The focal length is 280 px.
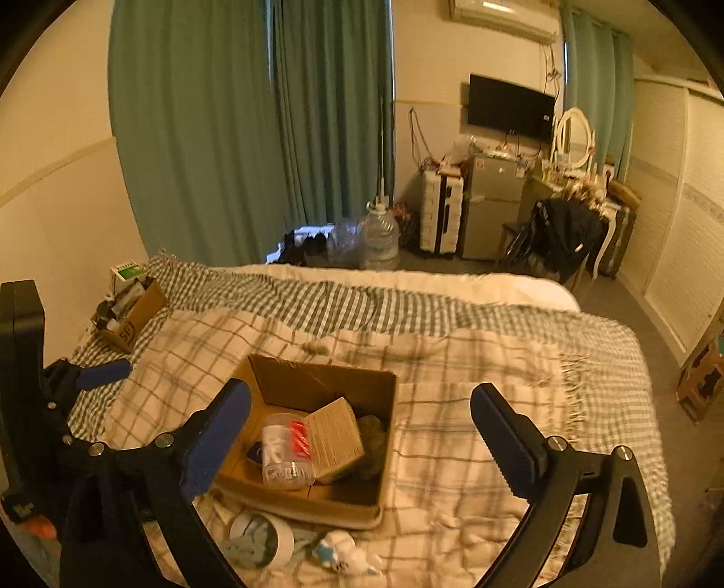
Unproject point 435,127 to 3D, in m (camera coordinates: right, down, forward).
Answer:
(0.574, -1.359, 1.801)

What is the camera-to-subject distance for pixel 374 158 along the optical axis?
2.071 meters

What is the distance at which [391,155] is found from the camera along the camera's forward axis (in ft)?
6.619

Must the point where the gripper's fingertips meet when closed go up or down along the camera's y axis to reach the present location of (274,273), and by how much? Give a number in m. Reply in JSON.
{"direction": "up", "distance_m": 0.125}

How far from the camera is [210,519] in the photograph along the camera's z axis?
252 mm

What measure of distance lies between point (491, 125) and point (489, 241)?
0.942m

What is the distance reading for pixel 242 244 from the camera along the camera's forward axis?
65.39 inches

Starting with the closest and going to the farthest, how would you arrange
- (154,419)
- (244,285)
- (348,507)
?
(348,507) < (154,419) < (244,285)

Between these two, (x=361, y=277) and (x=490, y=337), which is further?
(x=361, y=277)

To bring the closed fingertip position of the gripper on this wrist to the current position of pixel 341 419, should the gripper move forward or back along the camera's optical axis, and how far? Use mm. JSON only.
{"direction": "forward", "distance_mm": 219}

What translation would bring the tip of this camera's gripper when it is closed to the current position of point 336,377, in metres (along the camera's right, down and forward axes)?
(-0.036, 0.064, 0.240)

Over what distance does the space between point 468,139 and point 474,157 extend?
1.184 feet

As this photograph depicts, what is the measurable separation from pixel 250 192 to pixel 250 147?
31.7 cm

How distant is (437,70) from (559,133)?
3.553ft

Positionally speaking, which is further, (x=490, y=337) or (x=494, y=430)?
(x=490, y=337)

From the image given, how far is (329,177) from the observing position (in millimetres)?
2204

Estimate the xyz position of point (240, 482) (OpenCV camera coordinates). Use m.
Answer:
(-0.118, 0.175, 0.212)

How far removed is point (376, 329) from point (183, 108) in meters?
1.335

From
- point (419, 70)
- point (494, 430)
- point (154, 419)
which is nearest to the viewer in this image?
point (494, 430)

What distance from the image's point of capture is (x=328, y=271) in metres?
0.819

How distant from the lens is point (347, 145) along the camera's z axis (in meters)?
2.007

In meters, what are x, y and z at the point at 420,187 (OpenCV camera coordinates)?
(0.482, -0.953, 2.138)

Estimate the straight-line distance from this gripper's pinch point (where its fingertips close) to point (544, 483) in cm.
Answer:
9.2

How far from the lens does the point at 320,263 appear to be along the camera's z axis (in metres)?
2.009

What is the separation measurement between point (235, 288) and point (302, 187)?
6.258ft

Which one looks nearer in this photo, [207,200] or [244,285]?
[244,285]

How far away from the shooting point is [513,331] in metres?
0.467
